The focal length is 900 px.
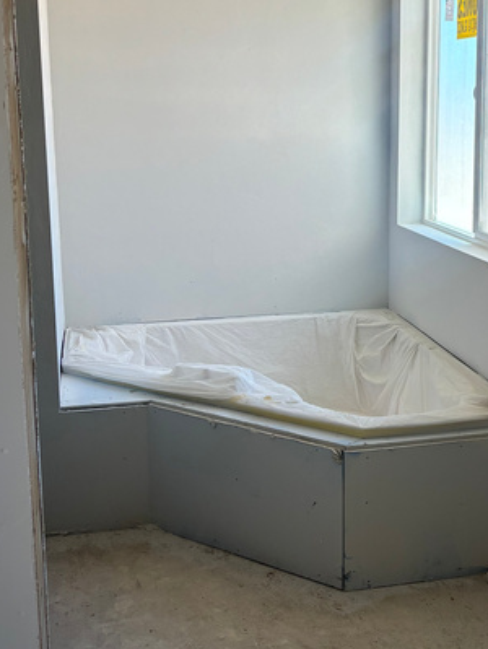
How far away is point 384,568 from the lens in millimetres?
2894

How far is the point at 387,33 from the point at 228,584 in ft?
8.22

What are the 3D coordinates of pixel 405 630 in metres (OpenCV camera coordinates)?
(0.48, 0.89, 2.69)

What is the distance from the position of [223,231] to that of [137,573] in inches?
65.5

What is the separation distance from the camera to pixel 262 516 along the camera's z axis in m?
3.01

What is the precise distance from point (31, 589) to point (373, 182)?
3.13 meters

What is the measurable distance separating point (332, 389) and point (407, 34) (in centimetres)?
161

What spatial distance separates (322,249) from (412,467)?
64.0 inches

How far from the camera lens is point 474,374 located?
322 cm

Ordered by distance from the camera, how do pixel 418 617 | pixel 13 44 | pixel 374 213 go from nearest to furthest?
pixel 13 44
pixel 418 617
pixel 374 213

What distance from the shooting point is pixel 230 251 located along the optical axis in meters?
4.15

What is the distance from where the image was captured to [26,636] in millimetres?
1383

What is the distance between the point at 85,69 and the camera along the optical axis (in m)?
3.87

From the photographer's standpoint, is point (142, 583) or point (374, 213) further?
point (374, 213)

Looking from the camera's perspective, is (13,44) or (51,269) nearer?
(13,44)

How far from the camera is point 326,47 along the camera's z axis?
400 cm

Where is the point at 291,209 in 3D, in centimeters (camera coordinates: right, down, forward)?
(22, -54, 415)

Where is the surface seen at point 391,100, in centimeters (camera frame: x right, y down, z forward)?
(68, -104, 407)

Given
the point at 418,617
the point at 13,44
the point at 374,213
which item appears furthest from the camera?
the point at 374,213

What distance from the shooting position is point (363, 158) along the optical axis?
13.6 feet

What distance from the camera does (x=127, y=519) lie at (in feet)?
11.0

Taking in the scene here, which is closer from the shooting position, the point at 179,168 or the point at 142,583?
the point at 142,583

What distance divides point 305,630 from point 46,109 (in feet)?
6.50
